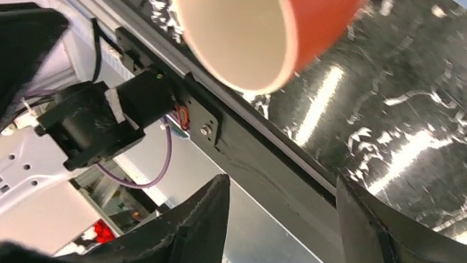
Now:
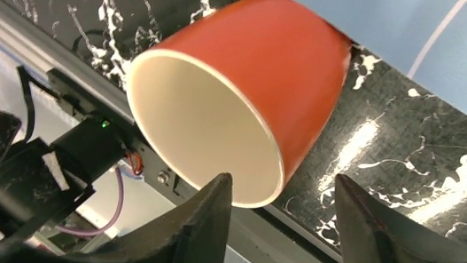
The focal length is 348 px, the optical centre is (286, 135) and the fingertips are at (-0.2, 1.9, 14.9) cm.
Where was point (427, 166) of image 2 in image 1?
[453, 96]
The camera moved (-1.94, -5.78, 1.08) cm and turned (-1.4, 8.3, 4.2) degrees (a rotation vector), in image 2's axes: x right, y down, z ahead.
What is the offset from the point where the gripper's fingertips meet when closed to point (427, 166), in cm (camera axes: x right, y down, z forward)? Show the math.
In image 1: (453, 96)
Lens distortion: small
Corrected for the turn = (453, 96) rotated by (1.4, -8.3, -4.2) degrees = (392, 80)
Shift in y = 80 - 166 = -86 px
Pixels from centre = 80 - 135 = -55 px
Depth = (focal length * move down - pixels from centre * move ahead) / shift = (348 * (-5.78) - (-55) * 1.08) / (-86) = (-2011.44 - (-59.4)) / (-86) = -1952.04 / (-86) = 22.7 cm
Right of the camera = (x - centre x) * depth / focal length = (427 - 286) * 22.7 / 348 = 9.2 cm
Down from the camera = (y - centre y) * depth / focal length = (166 - 135) * 22.7 / 348 = 2.0 cm
From the fingertips = (right, down, depth) - fingertips = (9.2, 2.0, 22.7) - (-0.2, 1.9, 14.9) = (9.4, 0.1, 7.8) cm
Between the fingers? no
